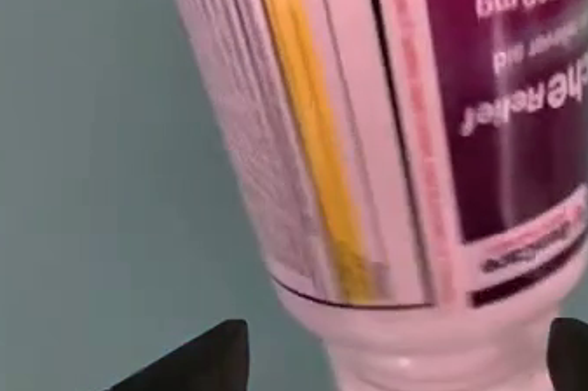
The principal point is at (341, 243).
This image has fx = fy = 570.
Position of the white bottle w.r.t. the fingertips, camera axes x right, y up, z forward, in centimeters.
Answer:
(-0.5, 4.4, -3.9)
